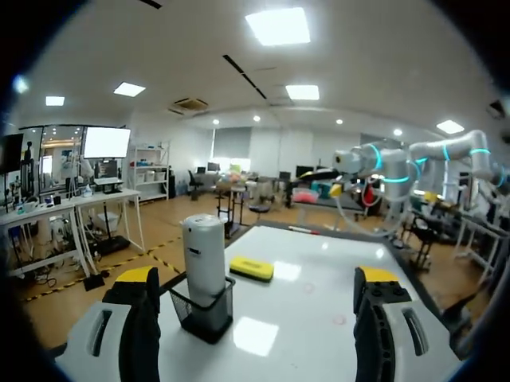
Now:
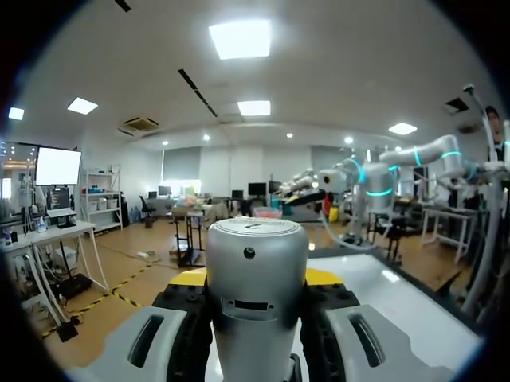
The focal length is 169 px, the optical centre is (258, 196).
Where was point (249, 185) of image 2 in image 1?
[297, 167]
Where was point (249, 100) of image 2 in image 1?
[297, 84]
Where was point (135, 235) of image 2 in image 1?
[180, 206]
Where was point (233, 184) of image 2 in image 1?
[282, 165]
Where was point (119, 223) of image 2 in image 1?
[166, 194]
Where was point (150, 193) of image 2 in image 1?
[198, 168]
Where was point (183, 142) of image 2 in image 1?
[234, 122]
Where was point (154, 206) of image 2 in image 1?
[201, 181]
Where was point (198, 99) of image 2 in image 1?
[246, 82]
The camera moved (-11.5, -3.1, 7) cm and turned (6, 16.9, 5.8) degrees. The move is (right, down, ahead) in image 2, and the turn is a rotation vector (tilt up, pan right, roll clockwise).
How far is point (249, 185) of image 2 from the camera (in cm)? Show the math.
In image 1: (297, 167)
Lens distortion: small
Corrected for the turn = (297, 167) rotated by (-6, -16.9, -5.8) degrees = (244, 184)
Parallax in x = 244 - 249 = -5 px, too small to triangulate
Depth by eye ≈ 467.5 cm
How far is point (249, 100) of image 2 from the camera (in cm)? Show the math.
In image 1: (297, 84)
Lens distortion: too large to triangulate
Depth by eye ≈ 273.6 cm
